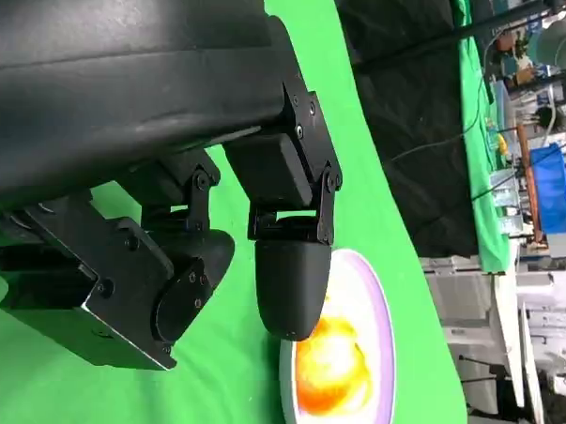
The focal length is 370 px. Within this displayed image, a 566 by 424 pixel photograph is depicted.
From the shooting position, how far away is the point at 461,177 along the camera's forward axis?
0.932 m

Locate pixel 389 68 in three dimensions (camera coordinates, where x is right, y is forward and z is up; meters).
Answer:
(0.250, 0.867, 0.339)

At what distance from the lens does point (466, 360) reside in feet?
12.173

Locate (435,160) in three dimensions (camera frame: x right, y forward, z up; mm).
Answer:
(390, 936, 131)

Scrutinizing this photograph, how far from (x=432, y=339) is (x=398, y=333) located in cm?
16.9

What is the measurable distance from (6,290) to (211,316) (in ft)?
0.359

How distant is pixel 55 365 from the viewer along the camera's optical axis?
5.99 inches

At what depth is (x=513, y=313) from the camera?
1391mm

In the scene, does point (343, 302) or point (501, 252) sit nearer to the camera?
point (343, 302)

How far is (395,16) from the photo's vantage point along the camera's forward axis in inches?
31.52

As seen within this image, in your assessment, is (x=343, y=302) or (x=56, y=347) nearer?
(x=56, y=347)

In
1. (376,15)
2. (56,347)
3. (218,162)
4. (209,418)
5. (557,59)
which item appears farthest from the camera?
(557,59)

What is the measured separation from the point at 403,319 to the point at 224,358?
13.71 inches

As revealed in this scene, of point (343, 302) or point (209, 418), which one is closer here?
point (209, 418)

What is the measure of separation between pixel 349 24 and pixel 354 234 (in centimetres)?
63.9

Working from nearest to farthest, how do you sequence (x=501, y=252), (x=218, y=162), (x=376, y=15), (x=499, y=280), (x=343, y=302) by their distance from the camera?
(x=218, y=162) → (x=343, y=302) → (x=376, y=15) → (x=501, y=252) → (x=499, y=280)

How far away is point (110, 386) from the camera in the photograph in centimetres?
16.9

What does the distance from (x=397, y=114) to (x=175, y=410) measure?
2.853 ft

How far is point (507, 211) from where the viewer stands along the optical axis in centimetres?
99.7

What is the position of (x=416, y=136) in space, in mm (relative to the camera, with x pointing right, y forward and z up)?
(335, 923, 191)

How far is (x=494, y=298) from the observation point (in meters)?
1.167

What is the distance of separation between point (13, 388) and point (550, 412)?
11.612 ft

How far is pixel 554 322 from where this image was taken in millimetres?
5179
